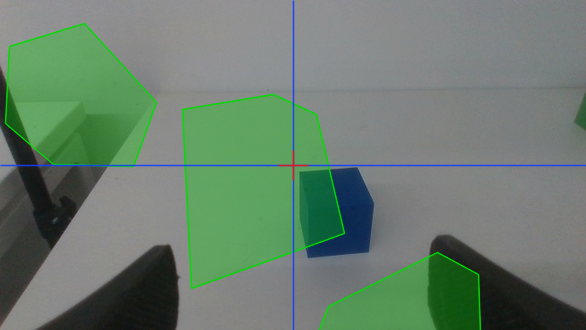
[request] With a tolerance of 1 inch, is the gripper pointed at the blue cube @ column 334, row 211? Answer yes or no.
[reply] no
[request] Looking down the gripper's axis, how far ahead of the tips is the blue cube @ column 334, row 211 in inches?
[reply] 6.9 inches.
